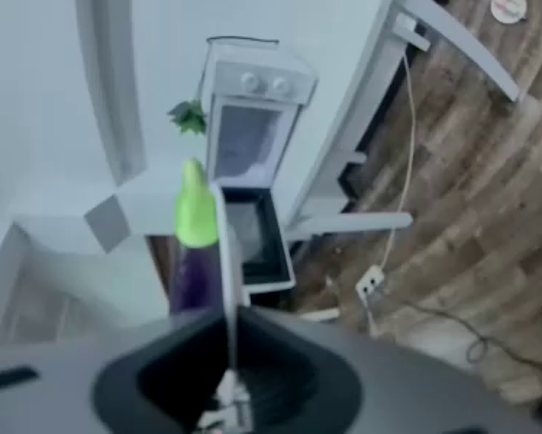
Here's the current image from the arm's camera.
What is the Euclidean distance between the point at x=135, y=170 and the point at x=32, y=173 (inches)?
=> 23 inches
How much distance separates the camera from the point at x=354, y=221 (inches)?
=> 35 inches
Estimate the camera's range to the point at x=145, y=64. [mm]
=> 668 millimetres
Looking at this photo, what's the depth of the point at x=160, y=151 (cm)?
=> 101 centimetres
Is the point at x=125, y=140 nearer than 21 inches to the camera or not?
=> No
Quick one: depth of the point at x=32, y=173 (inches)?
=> 28 inches
